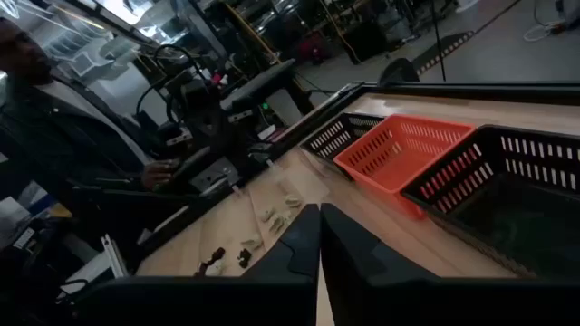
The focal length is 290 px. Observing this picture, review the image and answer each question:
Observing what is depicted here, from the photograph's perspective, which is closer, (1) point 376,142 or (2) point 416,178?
(2) point 416,178

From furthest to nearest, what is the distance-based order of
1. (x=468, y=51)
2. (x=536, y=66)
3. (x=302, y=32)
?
(x=302, y=32), (x=468, y=51), (x=536, y=66)

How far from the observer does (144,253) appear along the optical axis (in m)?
0.743

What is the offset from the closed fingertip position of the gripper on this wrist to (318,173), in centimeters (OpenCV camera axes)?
(4.0, -0.3, 44.5)

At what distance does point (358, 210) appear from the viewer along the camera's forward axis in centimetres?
39.3

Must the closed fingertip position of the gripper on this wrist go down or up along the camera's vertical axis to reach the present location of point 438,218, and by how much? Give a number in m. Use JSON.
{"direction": "down", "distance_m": 0.028}

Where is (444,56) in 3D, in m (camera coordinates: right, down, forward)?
(1.506, -1.072, 2.882)

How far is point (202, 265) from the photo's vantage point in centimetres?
50.8

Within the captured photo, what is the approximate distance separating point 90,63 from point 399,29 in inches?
152.42

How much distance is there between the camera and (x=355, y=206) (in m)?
0.404

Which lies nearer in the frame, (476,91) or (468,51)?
(476,91)

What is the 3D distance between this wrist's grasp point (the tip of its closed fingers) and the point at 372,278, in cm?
5.1

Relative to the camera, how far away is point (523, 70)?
1.895m

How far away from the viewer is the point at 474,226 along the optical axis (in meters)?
0.266

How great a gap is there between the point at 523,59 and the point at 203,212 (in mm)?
2369

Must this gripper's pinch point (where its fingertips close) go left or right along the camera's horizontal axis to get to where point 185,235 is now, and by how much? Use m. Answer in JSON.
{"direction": "left", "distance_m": 0.263}

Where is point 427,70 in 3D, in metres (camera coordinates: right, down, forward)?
(1.279, -0.897, 2.762)

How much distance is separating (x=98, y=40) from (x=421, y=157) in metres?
3.977

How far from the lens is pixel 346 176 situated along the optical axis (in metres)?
0.453

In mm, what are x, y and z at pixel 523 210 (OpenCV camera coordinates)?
(200, 39, 252)

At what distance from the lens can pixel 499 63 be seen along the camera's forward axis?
2.136 meters

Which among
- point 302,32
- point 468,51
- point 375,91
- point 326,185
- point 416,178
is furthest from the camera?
point 302,32

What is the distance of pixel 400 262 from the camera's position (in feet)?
0.208

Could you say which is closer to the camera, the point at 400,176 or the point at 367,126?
the point at 400,176

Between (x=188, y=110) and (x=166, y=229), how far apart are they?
0.351 m

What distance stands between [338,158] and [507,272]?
237 mm

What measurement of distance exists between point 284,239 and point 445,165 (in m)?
0.261
